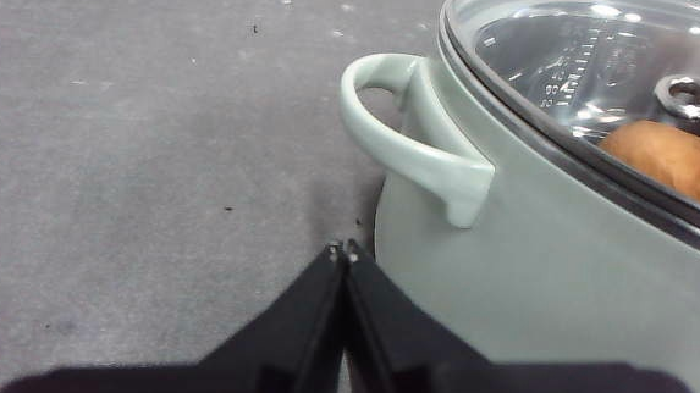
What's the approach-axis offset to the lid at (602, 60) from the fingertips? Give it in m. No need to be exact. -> 0.18 m.
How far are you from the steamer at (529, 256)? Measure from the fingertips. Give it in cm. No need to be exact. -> 6 cm.
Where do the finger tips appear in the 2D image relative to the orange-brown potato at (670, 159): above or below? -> Below.
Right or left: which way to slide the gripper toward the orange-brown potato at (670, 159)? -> Right.
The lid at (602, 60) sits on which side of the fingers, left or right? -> Right.
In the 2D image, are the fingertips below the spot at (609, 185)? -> Yes.
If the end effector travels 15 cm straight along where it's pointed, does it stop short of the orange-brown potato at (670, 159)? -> No.
